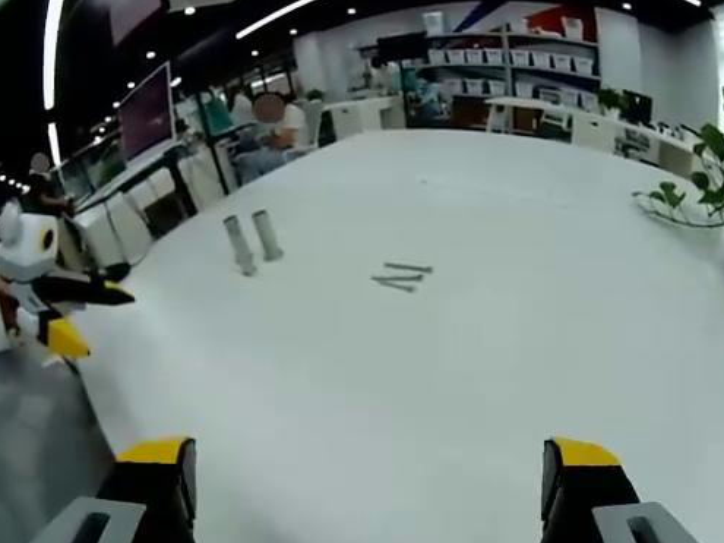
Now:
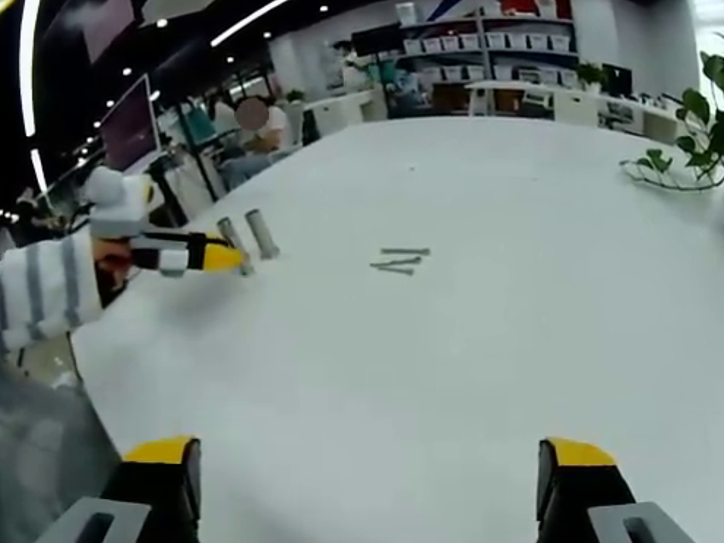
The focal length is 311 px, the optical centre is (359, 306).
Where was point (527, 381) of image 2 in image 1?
[517, 410]
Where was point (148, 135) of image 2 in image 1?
[165, 121]
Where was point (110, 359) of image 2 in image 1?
[107, 345]
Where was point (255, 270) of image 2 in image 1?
[258, 270]
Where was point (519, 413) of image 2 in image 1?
[506, 441]
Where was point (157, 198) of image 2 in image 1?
[168, 185]
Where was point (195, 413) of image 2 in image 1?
[186, 409]
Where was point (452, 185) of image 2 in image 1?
[463, 202]
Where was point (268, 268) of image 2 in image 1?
[271, 270]
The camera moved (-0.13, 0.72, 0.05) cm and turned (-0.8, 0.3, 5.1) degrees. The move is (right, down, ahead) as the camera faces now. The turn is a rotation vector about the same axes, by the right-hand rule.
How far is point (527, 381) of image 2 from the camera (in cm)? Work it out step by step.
Match in image 1: (517, 410)
Lens distortion: too large to triangulate
Depth by eye ≈ 18.0 cm
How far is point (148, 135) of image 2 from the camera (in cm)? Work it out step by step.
Match in image 1: (165, 121)
Lens distortion: too large to triangulate
Depth by eye ≈ 56.7 cm
